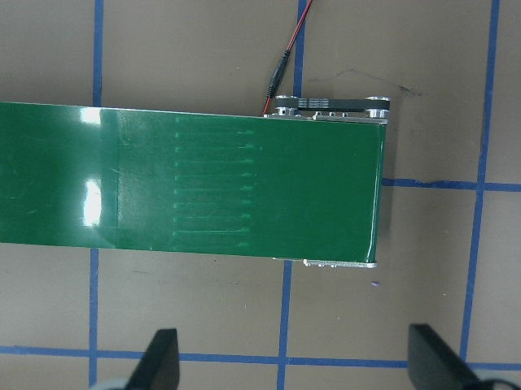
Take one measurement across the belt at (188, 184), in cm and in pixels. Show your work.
True span: about 14.8 cm
Endpoints: (185, 252), (193, 113)
Apparent span = sqrt((193 - 185)^2 + (252 - 113)^2) = 139 px
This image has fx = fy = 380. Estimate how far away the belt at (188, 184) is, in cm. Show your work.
Distance from the camera = focal length * true span / apparent span = 380 * 14.8 / 139 = 40.5 cm
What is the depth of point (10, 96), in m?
0.454
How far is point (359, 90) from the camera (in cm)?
46.3
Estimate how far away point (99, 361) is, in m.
0.491
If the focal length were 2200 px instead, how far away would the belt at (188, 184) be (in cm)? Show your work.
Distance from the camera = focal length * true span / apparent span = 2200 * 14.8 / 139 = 234.2 cm
